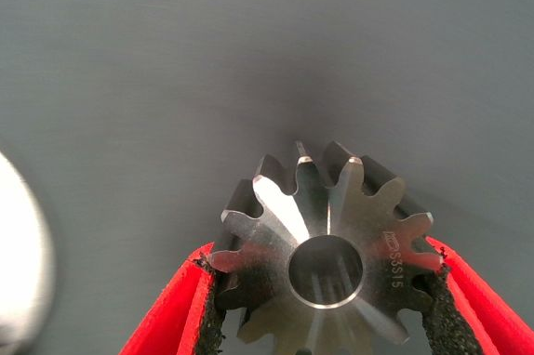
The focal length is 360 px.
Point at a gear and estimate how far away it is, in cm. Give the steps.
Position in the image: (326, 261)
Endpoints: (231, 200), (397, 310)
Span in pixels = √((397 - 231)² + (310 - 200)²) = 199 px
Physical span ≈ 4.4 cm
Depth = focal length × physical span / span in pixels = 360 × 4.4 / 199 = 8.0 cm
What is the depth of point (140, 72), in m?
0.137
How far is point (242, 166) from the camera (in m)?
0.154
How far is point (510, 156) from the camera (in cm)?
17.4
